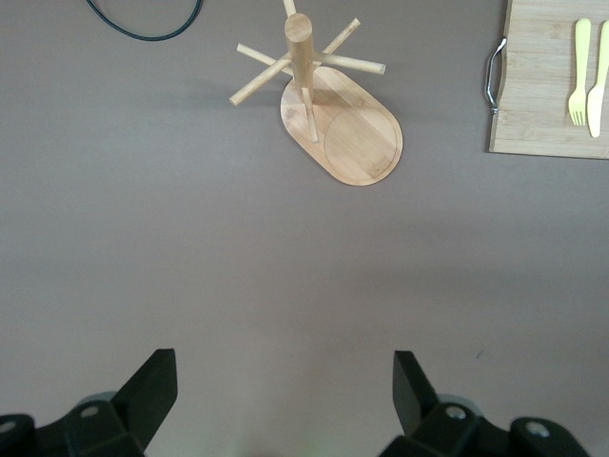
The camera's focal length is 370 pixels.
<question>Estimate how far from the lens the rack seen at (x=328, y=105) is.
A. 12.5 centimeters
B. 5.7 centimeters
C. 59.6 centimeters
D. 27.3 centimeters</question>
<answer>C</answer>
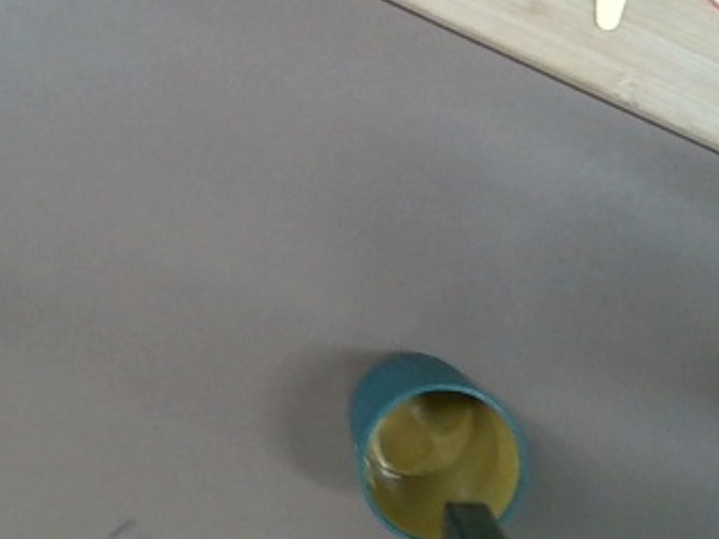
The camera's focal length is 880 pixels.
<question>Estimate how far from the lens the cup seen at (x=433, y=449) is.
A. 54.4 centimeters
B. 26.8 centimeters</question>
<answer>A</answer>
